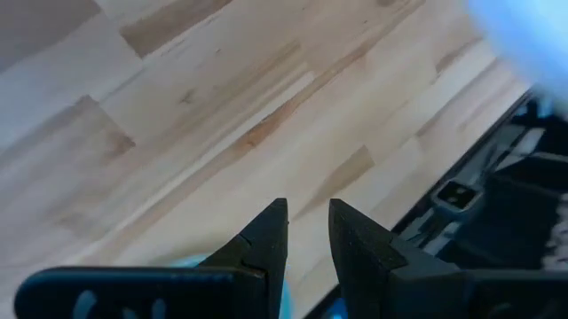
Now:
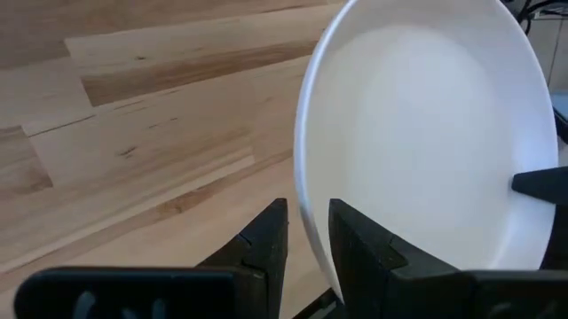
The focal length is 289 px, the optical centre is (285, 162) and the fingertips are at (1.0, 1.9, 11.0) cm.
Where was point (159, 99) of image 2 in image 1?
[199, 33]
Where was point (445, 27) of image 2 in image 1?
out of view
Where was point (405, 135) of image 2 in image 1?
out of view
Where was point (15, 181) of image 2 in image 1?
[104, 147]
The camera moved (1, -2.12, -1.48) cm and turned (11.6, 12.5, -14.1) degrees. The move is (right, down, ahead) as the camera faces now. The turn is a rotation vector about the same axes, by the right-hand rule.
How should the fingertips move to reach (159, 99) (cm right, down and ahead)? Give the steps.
Match in image 1: (199, 33)
Lens distortion: small
Without the rotation = (199, 33) rotated by (-11.6, -12.5, 14.1) degrees = (163, 66)
Parallax in y = 66 - 99 = -33 px
Pixels from centre = 66 - 162 = -96 px
Depth = (focal length · move down - pixels from centre · move ahead) / parallax = (289 · (-2.12) - (-96) · (-1.48)) / (-33) = (-612.68 - 142.08) / (-33) = -754.76 / (-33) = 22.9 cm
Right of the camera = (x - centre x) · depth / focal length = (159 - 285) · 22.9 / 289 = -10.0 cm
Down from the camera = (y - centre y) · depth / focal length = (99 - 162) · 22.9 / 289 = -5.0 cm
From the fingertips = (right, down, depth) - fingertips = (-10.0, -5.0, 22.9) - (1.0, 1.9, 11.0) = (-11.0, -6.9, 11.9) cm
Between the fingers? no
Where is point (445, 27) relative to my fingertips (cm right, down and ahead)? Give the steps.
Match in image 1: out of view, so can't triangulate
Estimated depth ≈ 16.0 cm
Right of the camera ≈ 9.0 cm
Down from the camera ≈ -7.6 cm
From the fingertips = (right, down, depth) - fingertips = (9.0, -7.6, 16.0) - (1.0, 1.9, 11.0) = (8.0, -9.5, 5.0) cm
Between the fingers? no
